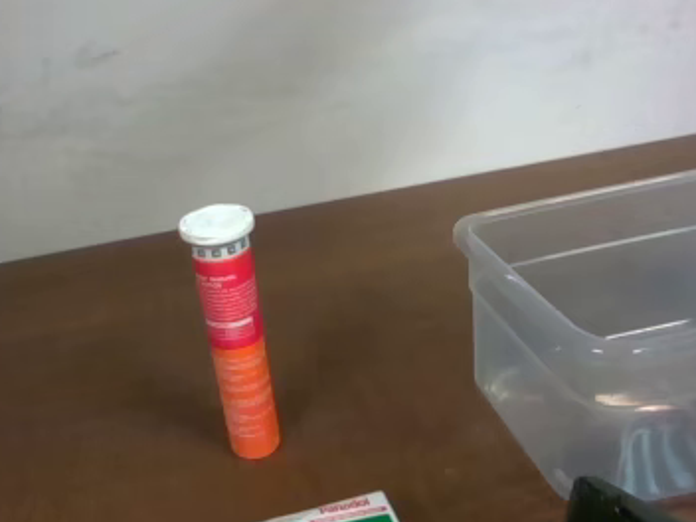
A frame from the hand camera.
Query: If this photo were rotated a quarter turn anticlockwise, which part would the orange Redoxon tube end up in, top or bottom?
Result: bottom
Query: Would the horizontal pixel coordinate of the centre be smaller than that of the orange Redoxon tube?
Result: no
